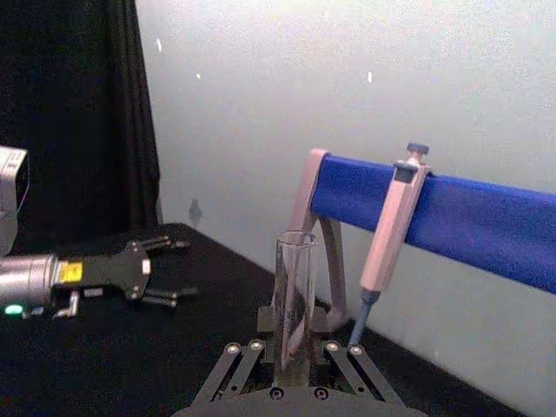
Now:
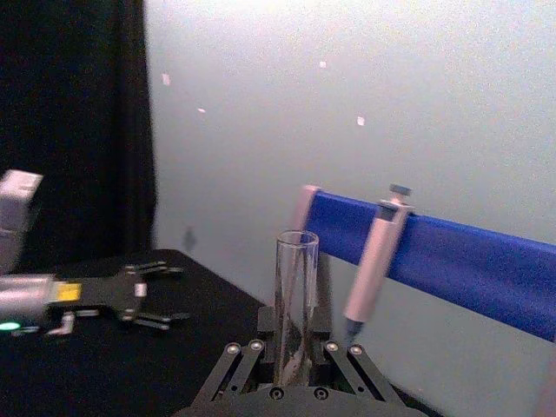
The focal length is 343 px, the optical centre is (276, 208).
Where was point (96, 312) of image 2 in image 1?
[102, 291]
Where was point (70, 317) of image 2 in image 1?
[77, 297]
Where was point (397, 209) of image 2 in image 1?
[414, 170]
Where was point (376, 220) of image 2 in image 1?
[392, 182]
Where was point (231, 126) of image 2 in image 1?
[230, 92]
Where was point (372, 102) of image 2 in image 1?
[382, 56]
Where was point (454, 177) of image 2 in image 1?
[474, 134]
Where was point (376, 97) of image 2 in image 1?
[386, 50]
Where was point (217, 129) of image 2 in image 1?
[216, 96]
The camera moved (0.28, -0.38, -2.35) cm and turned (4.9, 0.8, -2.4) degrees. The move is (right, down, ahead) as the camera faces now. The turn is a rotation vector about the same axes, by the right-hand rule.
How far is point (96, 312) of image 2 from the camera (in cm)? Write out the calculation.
In image 1: (102, 291)
Lens distortion: small
Corrected for the turn = (102, 291) rotated by (-4.9, -0.8, 2.4) degrees = (88, 316)
Parallax in x = 88 − 96 = -8 px, too small to triangulate
Estimated depth ≈ 38.5 cm
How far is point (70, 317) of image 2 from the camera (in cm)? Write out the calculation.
In image 1: (77, 297)
Lens distortion: small
Corrected for the turn = (77, 297) rotated by (-4.9, -0.8, 2.4) degrees = (61, 321)
Parallax in x = 61 − 70 = -9 px, too small to triangulate
Estimated depth ≈ 37.0 cm
